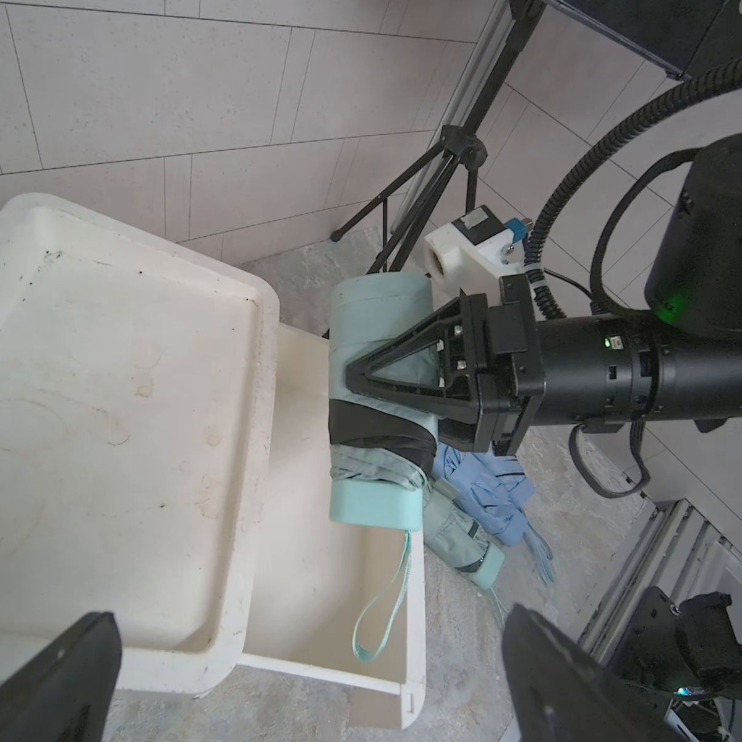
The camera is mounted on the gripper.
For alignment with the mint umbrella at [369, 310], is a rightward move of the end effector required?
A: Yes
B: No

A

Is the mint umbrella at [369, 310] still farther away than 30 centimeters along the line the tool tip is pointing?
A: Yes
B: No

B

